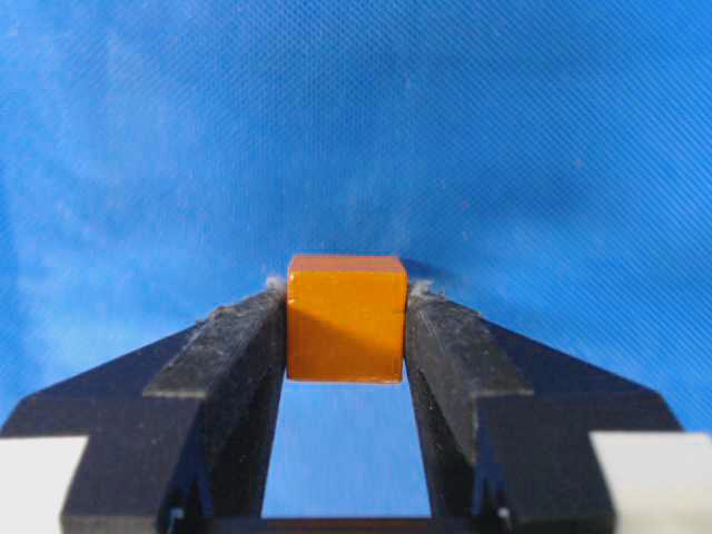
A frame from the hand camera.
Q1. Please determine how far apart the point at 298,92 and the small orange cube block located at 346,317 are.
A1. about 5.8 centimeters

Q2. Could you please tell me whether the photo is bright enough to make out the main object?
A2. Yes, the photo is bright enough to see the main object clearly.

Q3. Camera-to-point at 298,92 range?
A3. about 17.4 centimeters

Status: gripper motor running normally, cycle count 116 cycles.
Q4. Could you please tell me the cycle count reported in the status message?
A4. The reported cycle count is 116 cycles.

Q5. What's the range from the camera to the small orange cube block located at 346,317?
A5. about 15.3 centimeters

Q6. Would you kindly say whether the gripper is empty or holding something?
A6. Holding something

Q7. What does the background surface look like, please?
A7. Blue, textured, fabric-like surface

